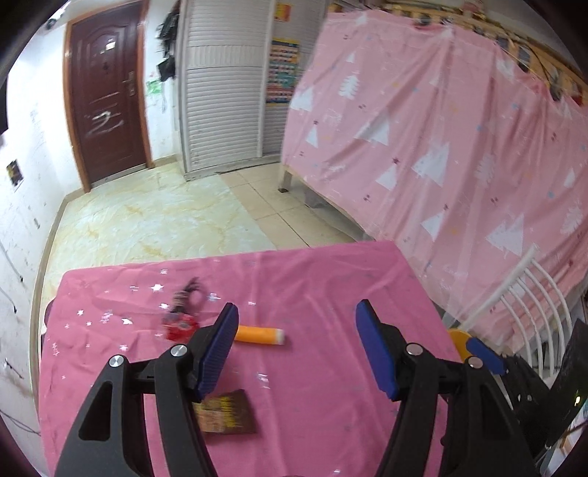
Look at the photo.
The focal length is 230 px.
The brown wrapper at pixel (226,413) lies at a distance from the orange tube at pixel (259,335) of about 90 mm.
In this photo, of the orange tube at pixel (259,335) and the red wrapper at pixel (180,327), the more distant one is the orange tube.
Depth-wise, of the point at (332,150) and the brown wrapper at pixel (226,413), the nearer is the brown wrapper at pixel (226,413).
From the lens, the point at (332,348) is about 231 mm away.
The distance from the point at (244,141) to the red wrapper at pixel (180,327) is 2118 mm.
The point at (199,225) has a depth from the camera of 1446 mm.
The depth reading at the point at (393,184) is 1049 mm.
